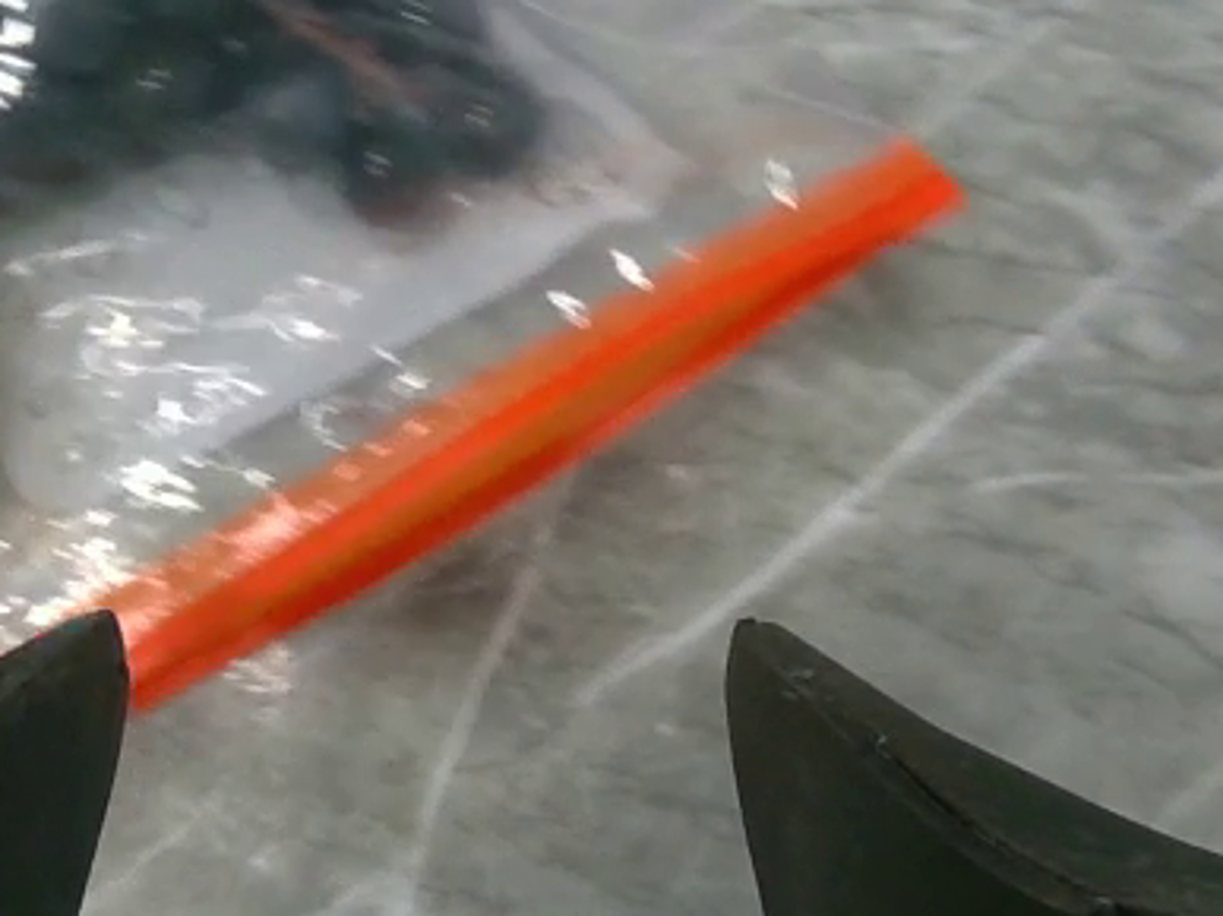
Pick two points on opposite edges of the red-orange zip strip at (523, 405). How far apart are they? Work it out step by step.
Real span ≈ 2.1 cm
Edges: (500, 365), (560, 469)
Apparent span = √((560 − 500)² + (469 − 365)²) = 120 px
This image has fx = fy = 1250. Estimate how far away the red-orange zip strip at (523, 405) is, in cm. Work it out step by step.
Depth = focal length × real span / apparent span = 1250 × 2.1 / 120 = 21.9 cm
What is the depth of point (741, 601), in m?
0.214
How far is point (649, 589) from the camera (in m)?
0.215
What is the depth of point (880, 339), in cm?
21.2
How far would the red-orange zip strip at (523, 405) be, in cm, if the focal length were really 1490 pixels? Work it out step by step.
Depth = focal length × real span / apparent span = 1490 × 2.1 / 120 = 26.1 cm
